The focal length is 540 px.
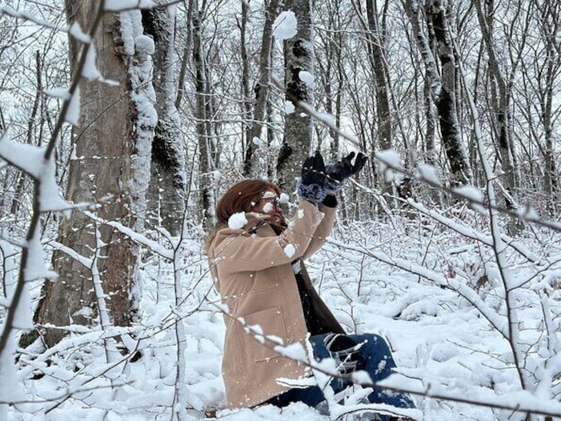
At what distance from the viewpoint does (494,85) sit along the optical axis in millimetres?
14609

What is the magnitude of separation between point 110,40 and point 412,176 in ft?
9.21

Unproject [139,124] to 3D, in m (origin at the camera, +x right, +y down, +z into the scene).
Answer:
(-0.82, -0.50, 3.14)

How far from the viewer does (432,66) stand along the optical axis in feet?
25.1

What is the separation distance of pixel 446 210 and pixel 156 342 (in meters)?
2.43

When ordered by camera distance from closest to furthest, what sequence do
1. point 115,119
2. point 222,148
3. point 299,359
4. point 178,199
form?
point 299,359 < point 115,119 < point 178,199 < point 222,148

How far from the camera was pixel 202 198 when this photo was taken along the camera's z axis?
987cm

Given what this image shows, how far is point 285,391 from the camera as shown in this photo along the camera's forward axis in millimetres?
2216

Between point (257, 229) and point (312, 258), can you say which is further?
point (312, 258)

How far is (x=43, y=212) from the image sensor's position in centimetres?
60

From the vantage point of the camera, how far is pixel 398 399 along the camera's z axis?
2061 mm

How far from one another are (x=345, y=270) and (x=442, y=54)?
3.43 m

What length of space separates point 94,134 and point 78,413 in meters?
1.72

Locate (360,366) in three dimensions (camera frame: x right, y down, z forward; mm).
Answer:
(343, 667, 2313)

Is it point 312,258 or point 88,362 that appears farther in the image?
point 312,258

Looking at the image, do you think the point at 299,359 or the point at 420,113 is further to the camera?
the point at 420,113

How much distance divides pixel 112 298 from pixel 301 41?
2807 mm

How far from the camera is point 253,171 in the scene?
29.6 ft

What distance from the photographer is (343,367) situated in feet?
6.58

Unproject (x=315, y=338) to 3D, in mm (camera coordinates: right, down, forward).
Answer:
(150, 548, 2303)

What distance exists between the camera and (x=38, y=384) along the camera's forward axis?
7.90 feet

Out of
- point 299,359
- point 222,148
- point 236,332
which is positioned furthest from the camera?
point 222,148

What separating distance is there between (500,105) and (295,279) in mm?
11837
